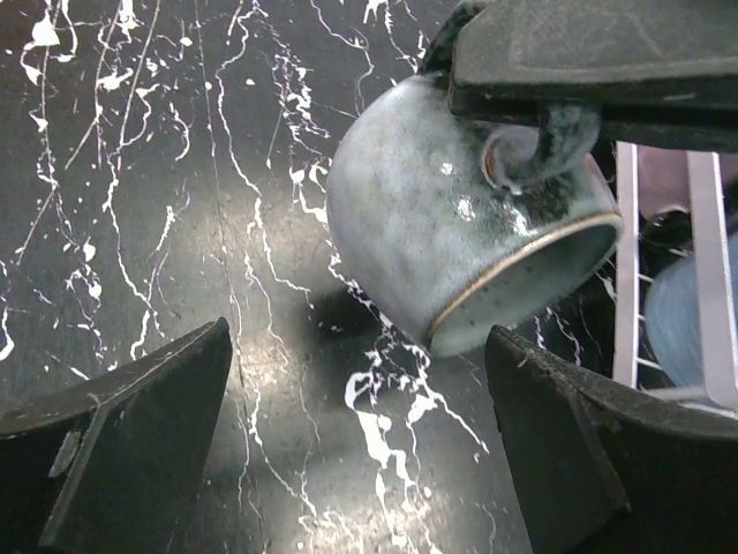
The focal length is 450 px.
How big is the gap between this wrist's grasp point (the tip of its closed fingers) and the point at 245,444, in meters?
0.117

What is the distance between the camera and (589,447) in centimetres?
7.9

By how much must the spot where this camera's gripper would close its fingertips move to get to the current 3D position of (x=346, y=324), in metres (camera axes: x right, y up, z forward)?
(-0.006, -0.007, 0.113)

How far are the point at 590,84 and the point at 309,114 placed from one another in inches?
9.24

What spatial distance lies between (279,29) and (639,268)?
11.16 inches

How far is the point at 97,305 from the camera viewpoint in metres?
0.232

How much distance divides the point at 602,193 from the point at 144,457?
13.8cm

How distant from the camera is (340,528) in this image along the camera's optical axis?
228mm

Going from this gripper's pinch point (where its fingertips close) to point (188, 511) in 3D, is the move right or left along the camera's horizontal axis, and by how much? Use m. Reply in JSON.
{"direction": "left", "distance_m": 0.043}

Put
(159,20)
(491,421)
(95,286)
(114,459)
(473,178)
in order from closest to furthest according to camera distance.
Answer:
(114,459), (473,178), (95,286), (491,421), (159,20)

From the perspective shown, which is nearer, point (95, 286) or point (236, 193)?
point (95, 286)

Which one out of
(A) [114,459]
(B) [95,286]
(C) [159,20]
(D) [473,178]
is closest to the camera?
(A) [114,459]

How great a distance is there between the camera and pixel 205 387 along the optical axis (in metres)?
0.127

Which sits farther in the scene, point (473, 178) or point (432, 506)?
point (432, 506)

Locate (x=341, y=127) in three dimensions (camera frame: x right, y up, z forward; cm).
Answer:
(-1.3, 10.2, 30.3)

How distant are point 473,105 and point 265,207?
0.591 feet

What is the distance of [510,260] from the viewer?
0.123 metres

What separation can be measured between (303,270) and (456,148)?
6.03 inches

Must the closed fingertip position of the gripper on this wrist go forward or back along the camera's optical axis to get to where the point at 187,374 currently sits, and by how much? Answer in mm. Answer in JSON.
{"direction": "back", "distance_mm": 35}

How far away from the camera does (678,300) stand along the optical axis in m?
0.229

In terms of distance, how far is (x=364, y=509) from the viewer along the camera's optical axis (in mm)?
234

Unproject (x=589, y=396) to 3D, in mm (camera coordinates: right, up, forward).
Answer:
(45, -23, 88)

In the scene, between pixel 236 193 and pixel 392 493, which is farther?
pixel 236 193

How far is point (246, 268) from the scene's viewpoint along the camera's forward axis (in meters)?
0.257

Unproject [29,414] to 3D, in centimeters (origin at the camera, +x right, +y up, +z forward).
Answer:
(-5.6, -2.3, 7.6)

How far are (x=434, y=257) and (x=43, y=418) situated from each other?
97mm

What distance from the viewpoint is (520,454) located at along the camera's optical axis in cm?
11.4
